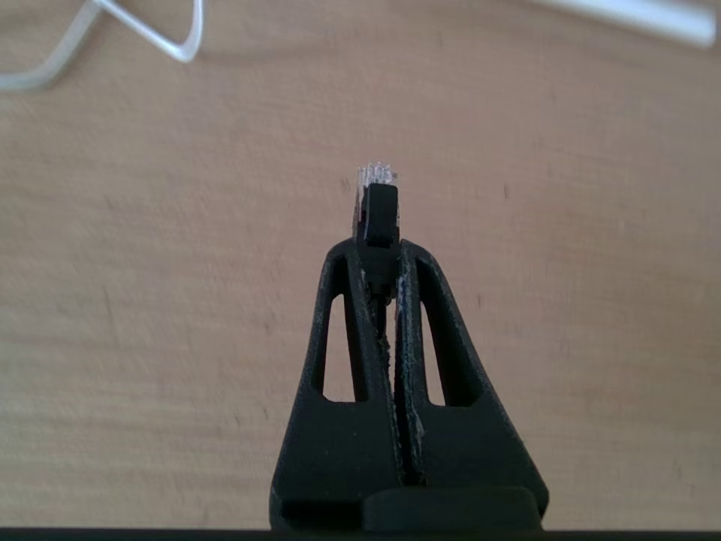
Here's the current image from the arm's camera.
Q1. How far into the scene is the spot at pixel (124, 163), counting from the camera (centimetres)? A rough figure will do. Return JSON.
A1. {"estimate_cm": 19}

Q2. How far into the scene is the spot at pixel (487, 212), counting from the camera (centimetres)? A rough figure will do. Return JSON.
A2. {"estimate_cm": 22}

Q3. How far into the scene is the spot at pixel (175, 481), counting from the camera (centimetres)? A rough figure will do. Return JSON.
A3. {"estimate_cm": 17}

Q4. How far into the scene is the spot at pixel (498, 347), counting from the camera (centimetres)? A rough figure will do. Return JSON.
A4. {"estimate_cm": 21}

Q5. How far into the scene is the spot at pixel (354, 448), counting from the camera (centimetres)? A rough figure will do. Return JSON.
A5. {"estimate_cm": 8}

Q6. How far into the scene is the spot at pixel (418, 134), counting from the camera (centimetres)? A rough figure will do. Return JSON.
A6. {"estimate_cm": 22}

